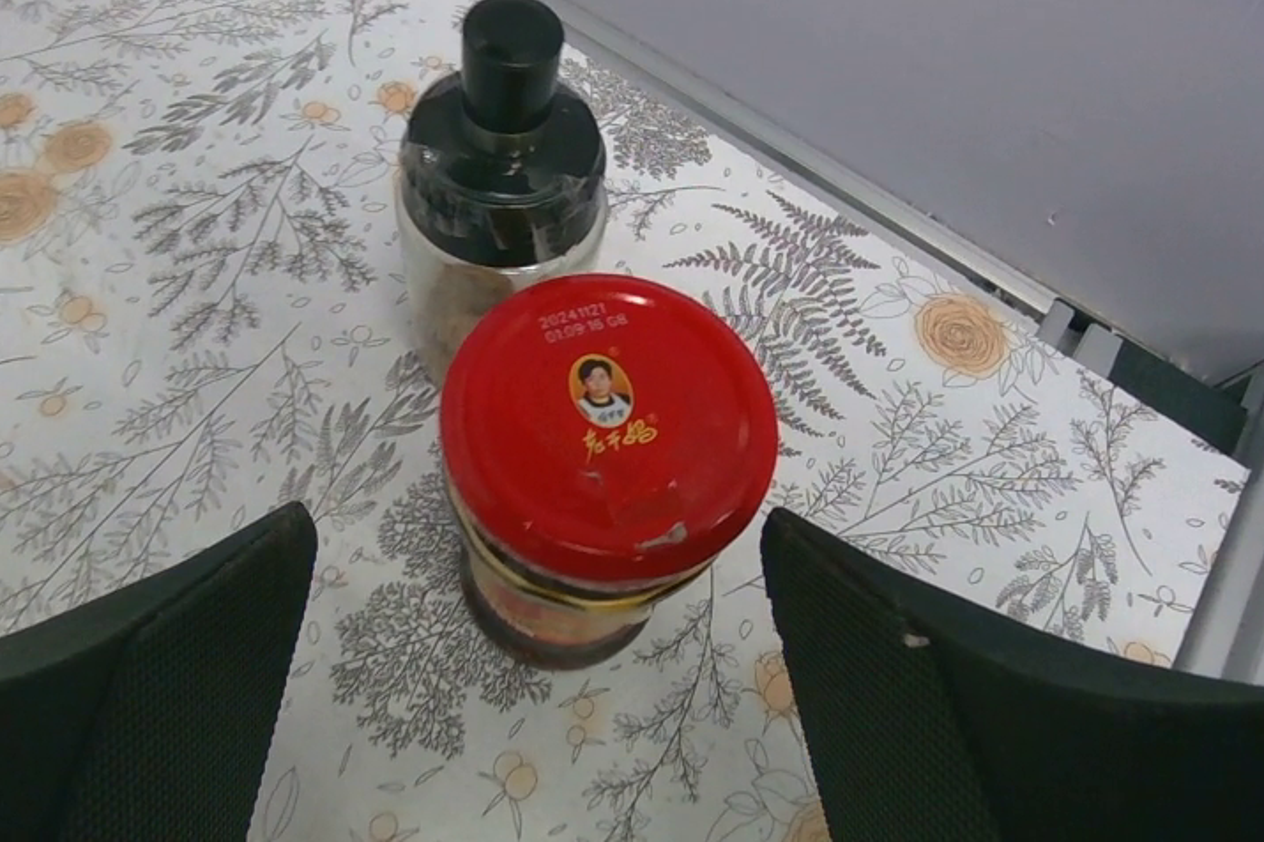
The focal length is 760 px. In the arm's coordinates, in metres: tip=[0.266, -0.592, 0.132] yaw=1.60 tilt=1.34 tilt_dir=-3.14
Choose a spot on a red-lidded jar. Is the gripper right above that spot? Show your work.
Red-lidded jar: at (607, 418)
Where the gripper would land: (540, 521)
Error right in the image ~ 0.011 m
Error up in the image ~ 0.015 m
Image right, in the arm's axes = (cos(yaw), sin(yaw)) = (cos(1.60), sin(1.60)) = (-0.029, 1.000)
Image up, in the arm's axes = (-sin(yaw), cos(yaw)) = (-1.000, -0.029)
Move = error right * image right + error up * image up = 0.011 * (-0.029, 1.000) + 0.015 * (-1.000, -0.029) = (-0.015, 0.011) m
Target = tip + move = (0.266, -0.592) + (-0.015, 0.011) = (0.251, -0.581) m
Length of the move = sqrt((-0.015)**2 + 0.011**2) = 0.019 m
Lined up (within 0.02 m)? 0.019 < 0.02, so yes
